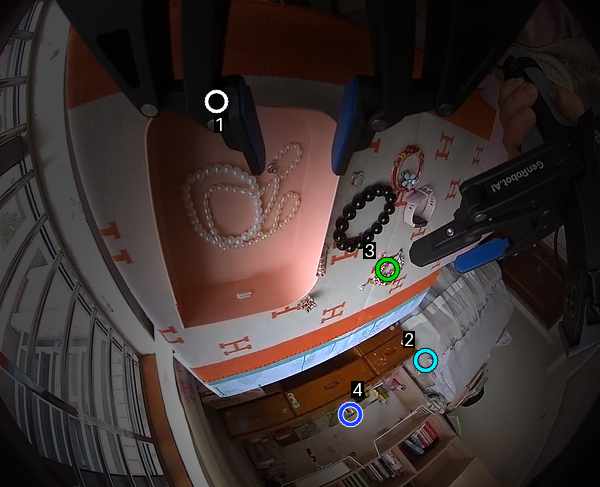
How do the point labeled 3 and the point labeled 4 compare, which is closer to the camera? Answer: the point labeled 3
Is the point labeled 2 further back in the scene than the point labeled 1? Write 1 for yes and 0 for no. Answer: 1
